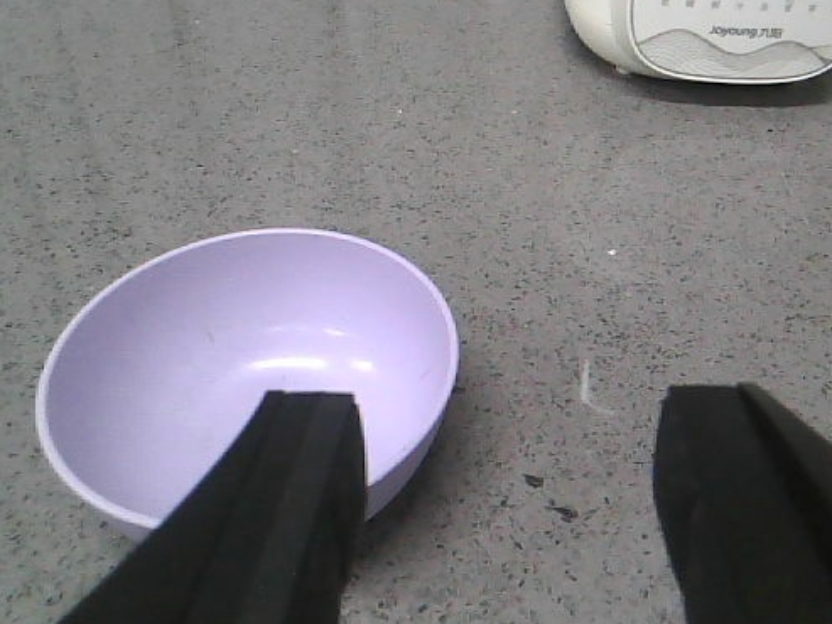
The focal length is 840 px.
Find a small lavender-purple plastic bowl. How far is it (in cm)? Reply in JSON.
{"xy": [161, 370], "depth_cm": 31.7}
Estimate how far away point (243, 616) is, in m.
0.074
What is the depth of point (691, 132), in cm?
52.8
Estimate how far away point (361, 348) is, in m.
0.334
